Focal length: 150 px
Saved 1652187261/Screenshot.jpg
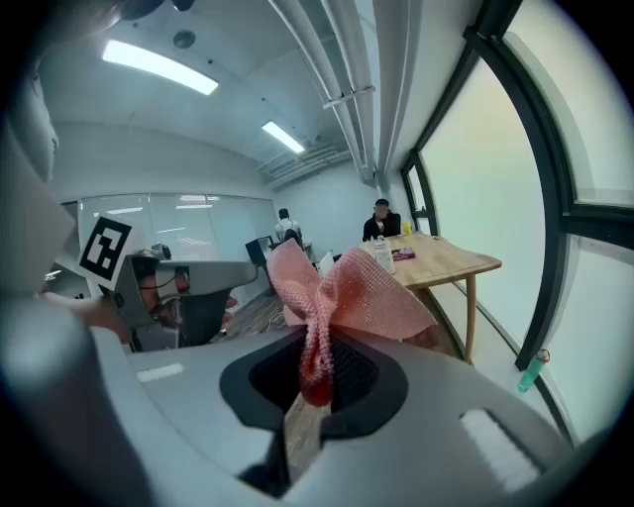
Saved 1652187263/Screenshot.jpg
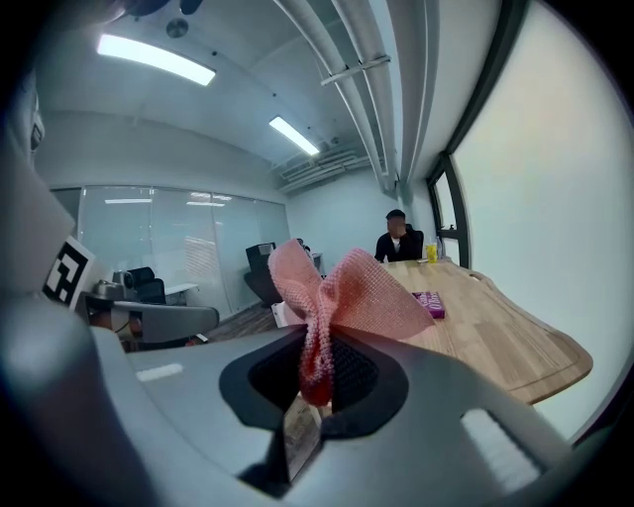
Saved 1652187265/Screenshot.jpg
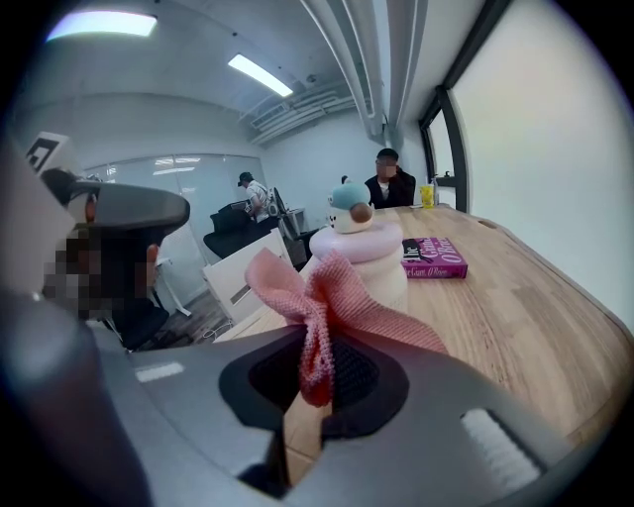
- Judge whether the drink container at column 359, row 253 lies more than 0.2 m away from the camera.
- no
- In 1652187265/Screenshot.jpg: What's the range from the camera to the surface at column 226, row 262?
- 0.37 m
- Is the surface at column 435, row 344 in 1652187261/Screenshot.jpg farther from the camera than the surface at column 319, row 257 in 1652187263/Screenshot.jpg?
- no
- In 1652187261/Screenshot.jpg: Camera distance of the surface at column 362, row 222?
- 3.79 m
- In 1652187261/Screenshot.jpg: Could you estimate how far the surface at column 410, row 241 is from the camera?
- 1.17 m
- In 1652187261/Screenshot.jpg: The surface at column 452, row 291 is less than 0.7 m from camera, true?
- no
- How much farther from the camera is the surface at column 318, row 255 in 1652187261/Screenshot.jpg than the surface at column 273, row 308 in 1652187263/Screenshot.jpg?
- 3.92 m
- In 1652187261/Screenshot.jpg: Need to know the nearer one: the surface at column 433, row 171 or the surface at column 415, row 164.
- the surface at column 433, row 171
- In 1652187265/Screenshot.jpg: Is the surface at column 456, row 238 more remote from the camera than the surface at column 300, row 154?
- no
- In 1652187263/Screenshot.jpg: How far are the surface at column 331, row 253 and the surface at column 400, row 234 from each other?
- 2.70 m
